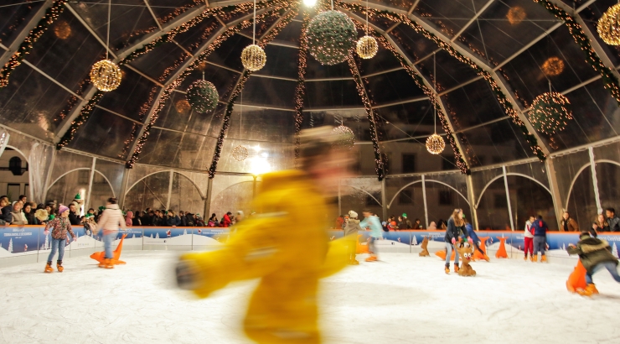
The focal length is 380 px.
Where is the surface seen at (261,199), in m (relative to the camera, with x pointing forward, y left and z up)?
(1.64, 0.21, -0.12)

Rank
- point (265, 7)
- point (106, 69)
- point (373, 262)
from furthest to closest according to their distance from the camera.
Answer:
point (265, 7) > point (373, 262) > point (106, 69)

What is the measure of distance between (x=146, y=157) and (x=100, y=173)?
2133 millimetres

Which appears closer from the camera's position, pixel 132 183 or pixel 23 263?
pixel 23 263

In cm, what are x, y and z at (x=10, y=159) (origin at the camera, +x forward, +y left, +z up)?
(2645, 2087, 85)

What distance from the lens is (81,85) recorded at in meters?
13.2

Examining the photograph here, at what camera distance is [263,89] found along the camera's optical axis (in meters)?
18.4

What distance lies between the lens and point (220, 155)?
18828 mm

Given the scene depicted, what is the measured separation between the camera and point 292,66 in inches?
707

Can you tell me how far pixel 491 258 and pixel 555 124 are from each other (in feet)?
16.3

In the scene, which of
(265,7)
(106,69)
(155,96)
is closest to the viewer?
(106,69)

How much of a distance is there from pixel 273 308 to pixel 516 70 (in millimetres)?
14363

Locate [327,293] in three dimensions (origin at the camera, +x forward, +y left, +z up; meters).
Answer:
(1.88, -0.09, -0.60)

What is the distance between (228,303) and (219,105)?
14.0 meters

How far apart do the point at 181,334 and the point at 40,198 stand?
1192 cm

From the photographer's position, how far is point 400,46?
16.0m

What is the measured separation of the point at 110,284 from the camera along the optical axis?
6.75 meters

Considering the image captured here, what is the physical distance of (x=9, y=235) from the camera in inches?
352

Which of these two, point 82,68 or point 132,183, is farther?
point 132,183

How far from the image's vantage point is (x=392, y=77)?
57.1 feet

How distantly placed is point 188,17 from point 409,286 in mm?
11644

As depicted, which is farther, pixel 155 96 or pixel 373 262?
pixel 155 96

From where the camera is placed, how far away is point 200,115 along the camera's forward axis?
17.7 meters
